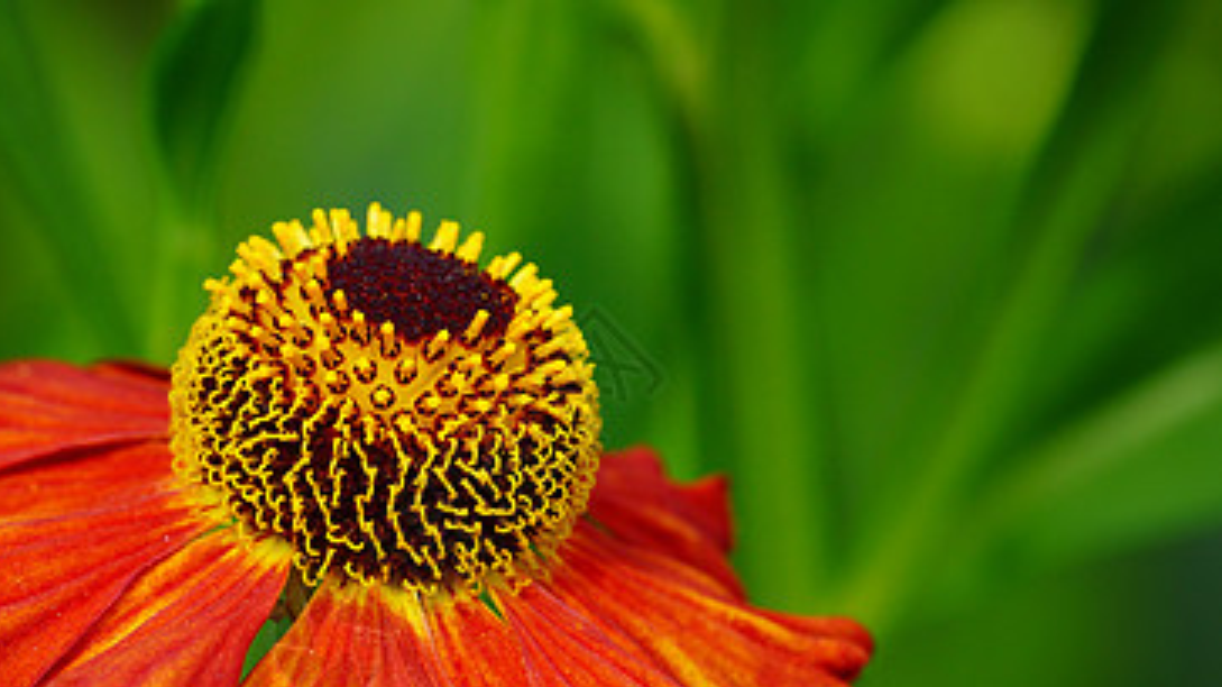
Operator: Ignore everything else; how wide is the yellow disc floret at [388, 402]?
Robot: 19 mm
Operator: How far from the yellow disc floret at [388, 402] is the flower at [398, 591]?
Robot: 9 mm
